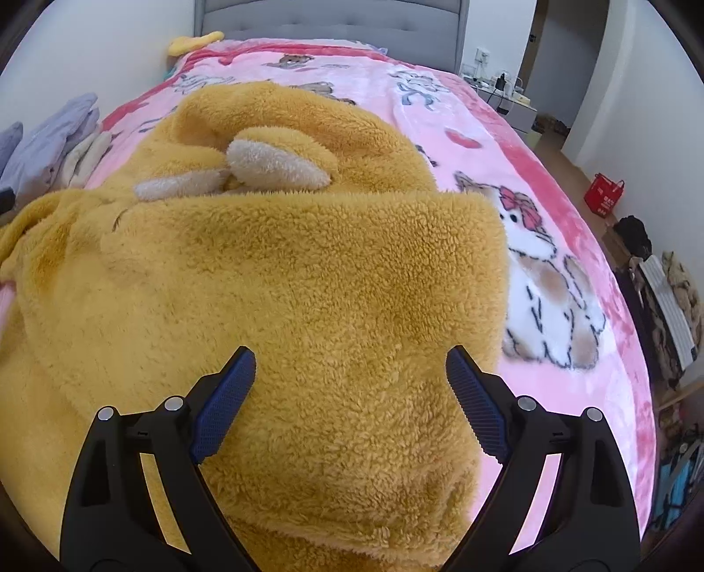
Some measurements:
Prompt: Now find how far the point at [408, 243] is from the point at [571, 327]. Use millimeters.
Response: 207 mm

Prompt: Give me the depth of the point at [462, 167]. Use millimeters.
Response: 343 mm

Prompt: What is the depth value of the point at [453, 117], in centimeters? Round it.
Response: 49 cm

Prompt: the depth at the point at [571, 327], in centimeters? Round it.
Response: 20 cm

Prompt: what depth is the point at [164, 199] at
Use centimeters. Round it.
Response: 18 cm

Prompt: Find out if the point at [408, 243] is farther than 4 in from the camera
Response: yes

